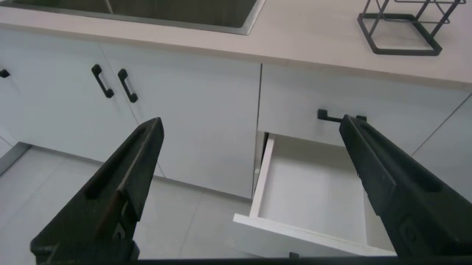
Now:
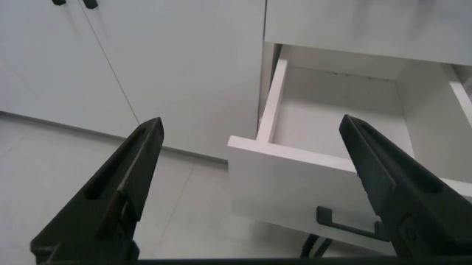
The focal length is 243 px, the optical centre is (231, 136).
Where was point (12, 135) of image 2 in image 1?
[48, 165]
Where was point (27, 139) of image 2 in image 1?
[61, 169]
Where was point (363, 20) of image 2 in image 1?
[322, 129]
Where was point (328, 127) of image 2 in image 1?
[304, 182]
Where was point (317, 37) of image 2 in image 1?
[293, 134]
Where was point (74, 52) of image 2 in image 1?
[114, 121]
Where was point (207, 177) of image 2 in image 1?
[212, 205]
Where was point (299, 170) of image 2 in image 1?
[276, 237]
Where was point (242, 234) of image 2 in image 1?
[240, 252]
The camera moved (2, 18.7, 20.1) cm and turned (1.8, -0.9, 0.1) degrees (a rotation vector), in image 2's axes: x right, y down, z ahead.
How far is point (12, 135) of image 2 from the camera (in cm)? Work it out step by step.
In image 1: (48, 165)
Lens distortion: small
With the camera's turn undone = (48, 165) rotated by (-1.8, 0.9, -0.1) degrees = (53, 173)
Shift in x = 53 − 12 = 41 px
Pixels from centre = 53 − 231 = -178 px
Depth = (focal length × move right − pixels from centre × move ahead) ÷ shift = (243 × 2 − (-178) × 20.1) ÷ 41 = (486 − (-3577.8)) ÷ 41 = 4063.8 ÷ 41 = 99.1 cm
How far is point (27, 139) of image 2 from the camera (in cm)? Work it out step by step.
In image 1: (61, 169)
Lens distortion: small
With the camera's turn undone = (61, 169) rotated by (-1.8, 0.9, -0.1) degrees = (66, 177)
Shift in x = 66 − 27 = 39 px
Pixels from centre = 66 − 231 = -165 px
Depth = (focal length × move right − pixels from centre × move ahead) ÷ shift = (243 × 2 − (-165) × 20.1) ÷ 39 = (486 − (-3316.5)) ÷ 39 = 3802.5 ÷ 39 = 97.5 cm
